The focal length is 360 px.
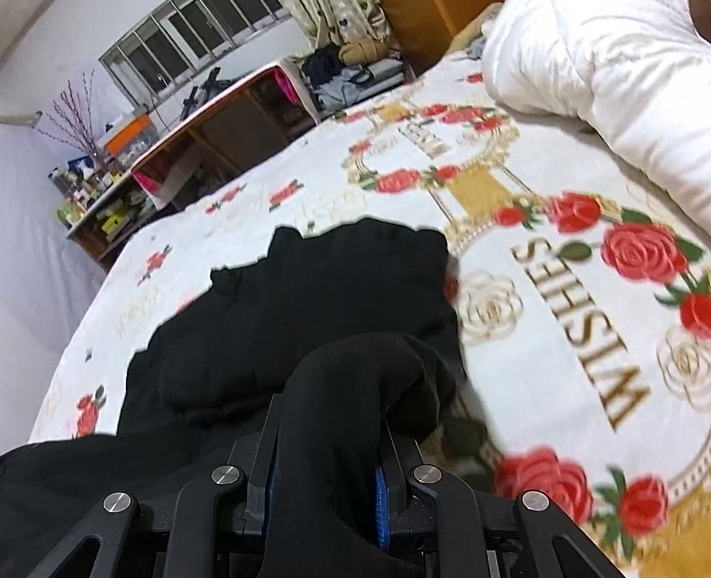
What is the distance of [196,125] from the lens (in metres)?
1.42

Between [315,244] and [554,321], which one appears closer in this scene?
[554,321]

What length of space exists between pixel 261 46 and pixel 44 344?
192.1 cm

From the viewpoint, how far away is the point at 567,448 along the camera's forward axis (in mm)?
247

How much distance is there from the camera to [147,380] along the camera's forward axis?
49.8 cm

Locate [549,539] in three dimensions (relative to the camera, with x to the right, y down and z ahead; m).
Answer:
(0.040, 0.048, 0.050)

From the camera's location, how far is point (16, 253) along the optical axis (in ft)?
3.91

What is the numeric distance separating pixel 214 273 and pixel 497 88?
68.1 cm

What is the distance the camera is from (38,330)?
1.21m

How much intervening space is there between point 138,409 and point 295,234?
0.39 metres

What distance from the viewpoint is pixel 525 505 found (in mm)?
62

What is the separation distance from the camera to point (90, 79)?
142.7 centimetres

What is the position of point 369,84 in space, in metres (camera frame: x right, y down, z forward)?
(0.086, -0.955, 1.481)

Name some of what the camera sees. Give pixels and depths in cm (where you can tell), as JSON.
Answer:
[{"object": "rolled white duvet", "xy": [616, 69]}, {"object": "rose-patterned bedspread", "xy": [587, 391], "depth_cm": 27.2}]

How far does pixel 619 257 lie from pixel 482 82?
81.3 centimetres

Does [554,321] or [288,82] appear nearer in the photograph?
[554,321]

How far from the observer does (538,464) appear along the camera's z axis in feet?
0.82
